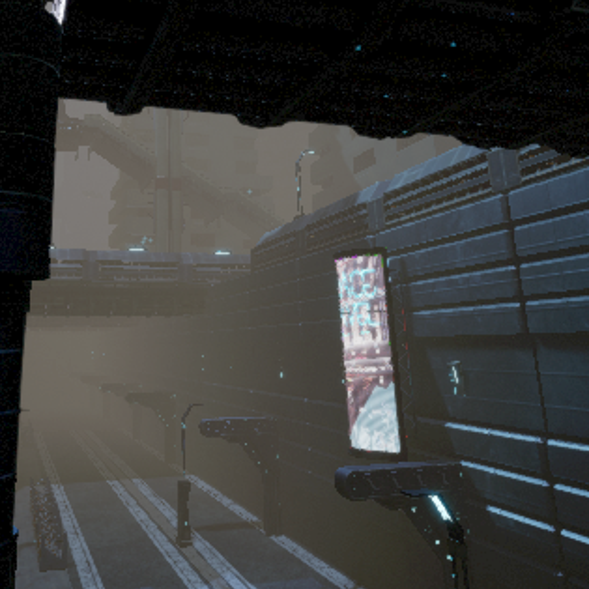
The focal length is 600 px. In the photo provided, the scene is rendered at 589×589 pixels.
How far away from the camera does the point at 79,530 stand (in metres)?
28.6

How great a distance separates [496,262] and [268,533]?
17.7 metres

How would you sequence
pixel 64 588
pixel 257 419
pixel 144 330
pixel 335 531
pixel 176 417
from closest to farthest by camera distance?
pixel 64 588
pixel 335 531
pixel 257 419
pixel 176 417
pixel 144 330

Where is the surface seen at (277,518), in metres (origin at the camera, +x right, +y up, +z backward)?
(-1.11, -9.68, -29.11)

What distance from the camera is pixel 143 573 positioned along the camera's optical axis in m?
23.8

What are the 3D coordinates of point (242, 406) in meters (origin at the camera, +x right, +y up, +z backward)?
(-3.12, -5.83, -33.92)

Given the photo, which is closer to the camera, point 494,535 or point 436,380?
point 494,535

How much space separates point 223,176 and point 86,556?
47167 mm

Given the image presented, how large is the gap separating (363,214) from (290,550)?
14254 millimetres

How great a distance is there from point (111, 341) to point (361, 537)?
179ft

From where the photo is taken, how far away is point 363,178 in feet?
159

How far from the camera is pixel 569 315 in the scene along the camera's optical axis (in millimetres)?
15380

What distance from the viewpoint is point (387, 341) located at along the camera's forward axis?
72.3 ft

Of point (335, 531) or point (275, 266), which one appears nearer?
point (335, 531)

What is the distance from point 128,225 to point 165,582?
43278mm

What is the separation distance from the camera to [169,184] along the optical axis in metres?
49.1

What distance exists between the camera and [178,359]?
150 ft

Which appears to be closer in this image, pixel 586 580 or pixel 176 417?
pixel 586 580

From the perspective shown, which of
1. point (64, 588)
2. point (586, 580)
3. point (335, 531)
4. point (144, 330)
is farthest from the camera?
point (144, 330)

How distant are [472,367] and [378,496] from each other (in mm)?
4368

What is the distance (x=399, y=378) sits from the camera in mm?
20581

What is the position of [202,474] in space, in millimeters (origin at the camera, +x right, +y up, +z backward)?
(-6203, -11128, -40225)

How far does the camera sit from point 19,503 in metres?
32.6
